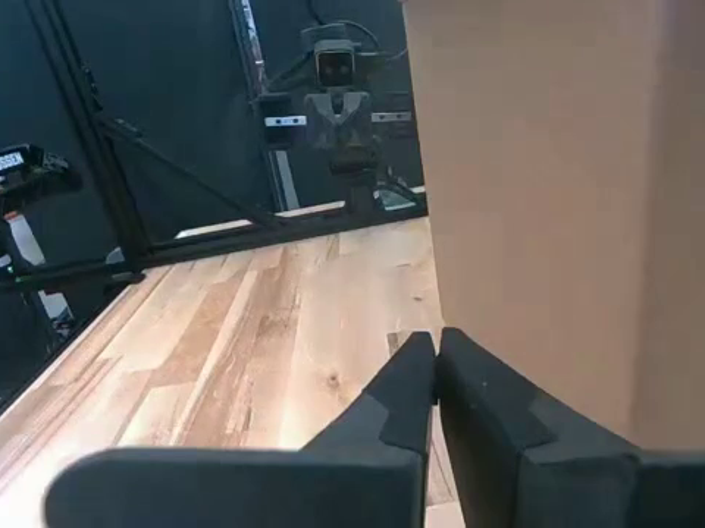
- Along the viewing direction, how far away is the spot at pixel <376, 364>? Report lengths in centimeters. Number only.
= 40.5
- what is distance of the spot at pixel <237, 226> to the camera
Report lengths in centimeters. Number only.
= 79.9
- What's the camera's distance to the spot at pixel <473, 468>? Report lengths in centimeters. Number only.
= 7.4
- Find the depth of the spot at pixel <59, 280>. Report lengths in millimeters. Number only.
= 763
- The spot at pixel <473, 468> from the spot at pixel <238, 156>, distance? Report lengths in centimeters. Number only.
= 79.1
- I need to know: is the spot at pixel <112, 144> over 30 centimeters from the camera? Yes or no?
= Yes
